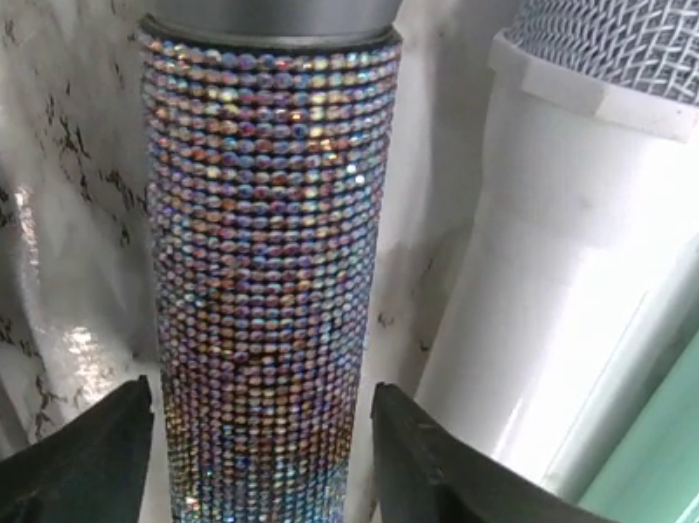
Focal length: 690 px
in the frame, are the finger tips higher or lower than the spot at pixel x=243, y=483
higher
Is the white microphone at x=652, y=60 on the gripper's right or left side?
right
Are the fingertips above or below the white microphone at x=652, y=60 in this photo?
below
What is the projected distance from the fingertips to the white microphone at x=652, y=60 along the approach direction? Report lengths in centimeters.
around 0.7 centimetres
